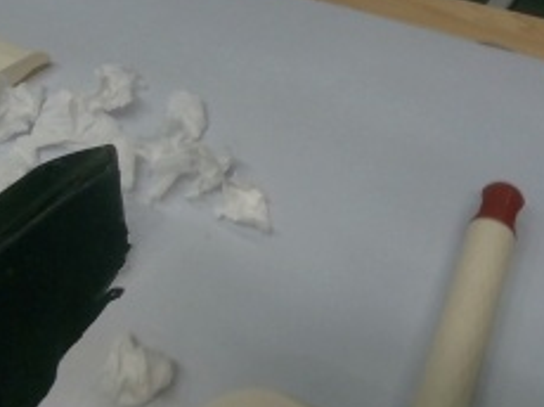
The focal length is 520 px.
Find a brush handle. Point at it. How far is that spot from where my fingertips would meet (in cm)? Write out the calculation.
Where the fingertips would meet: pixel (361, 166), depth ≈ 11.2 cm
Brush handle: pixel (445, 393), depth ≈ 20.3 cm
Forward = object depth − fingertip depth = 20.3 − 11.2 = 9.1 cm
Right of the fingertips ≈ 4.1 cm
Down from the fingertips ≈ 9.5 cm
Distance = √(forward² + right² + down²) = √(9.1² + 4.1² + 9.5²) = 13.8 cm
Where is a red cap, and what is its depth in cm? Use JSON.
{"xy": [500, 207], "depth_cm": 25.2}
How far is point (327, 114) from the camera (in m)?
0.339
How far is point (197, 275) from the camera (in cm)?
25.2
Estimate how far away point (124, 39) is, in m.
0.411
